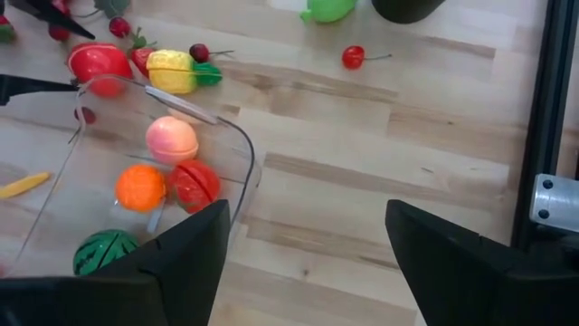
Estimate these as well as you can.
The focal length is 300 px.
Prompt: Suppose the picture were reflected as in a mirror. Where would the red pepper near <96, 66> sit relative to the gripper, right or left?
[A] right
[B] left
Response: A

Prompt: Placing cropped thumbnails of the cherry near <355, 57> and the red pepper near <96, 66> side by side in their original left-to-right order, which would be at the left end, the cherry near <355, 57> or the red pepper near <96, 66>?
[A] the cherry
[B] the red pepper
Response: B

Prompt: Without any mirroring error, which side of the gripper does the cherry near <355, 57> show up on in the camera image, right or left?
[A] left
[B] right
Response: B

